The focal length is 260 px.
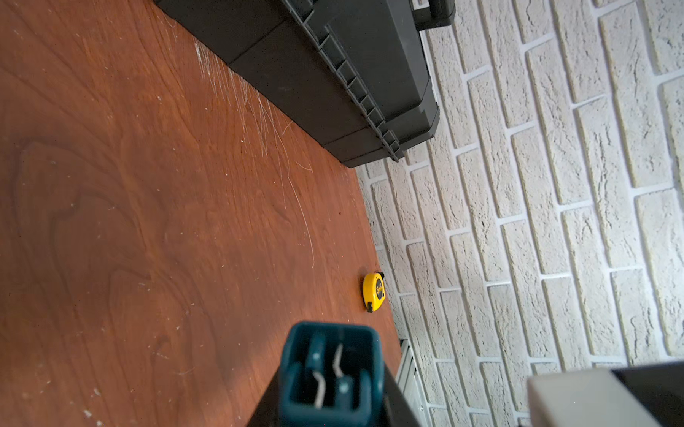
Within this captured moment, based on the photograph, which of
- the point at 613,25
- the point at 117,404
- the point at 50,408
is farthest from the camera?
the point at 613,25

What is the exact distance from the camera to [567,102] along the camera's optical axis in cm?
44.4

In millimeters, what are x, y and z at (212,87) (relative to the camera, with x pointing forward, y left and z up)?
(256, 129, 118)

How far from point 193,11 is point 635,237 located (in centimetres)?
67.5

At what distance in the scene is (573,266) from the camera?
47.3 centimetres

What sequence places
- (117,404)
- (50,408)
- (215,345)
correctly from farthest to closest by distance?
1. (215,345)
2. (117,404)
3. (50,408)

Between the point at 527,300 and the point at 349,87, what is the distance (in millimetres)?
508

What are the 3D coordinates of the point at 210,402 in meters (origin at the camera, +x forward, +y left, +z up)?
(0.182, 0.098, -0.132)

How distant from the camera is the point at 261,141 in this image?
0.304m

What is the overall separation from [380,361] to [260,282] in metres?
0.202

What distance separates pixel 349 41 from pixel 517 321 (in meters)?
0.568

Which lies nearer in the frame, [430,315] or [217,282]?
[217,282]

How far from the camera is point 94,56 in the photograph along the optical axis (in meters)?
0.171

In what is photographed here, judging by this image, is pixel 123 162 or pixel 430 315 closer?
pixel 123 162

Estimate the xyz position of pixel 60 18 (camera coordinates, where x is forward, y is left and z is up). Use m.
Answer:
(0.160, 0.177, 0.115)

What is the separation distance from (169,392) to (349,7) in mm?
308

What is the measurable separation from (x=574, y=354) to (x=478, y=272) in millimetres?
216

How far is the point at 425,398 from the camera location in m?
0.623

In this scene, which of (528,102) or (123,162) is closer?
(123,162)

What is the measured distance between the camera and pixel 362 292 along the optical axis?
0.454m

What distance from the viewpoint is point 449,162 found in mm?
527

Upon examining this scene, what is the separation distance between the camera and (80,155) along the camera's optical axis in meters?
0.151

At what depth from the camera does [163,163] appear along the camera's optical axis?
195 mm
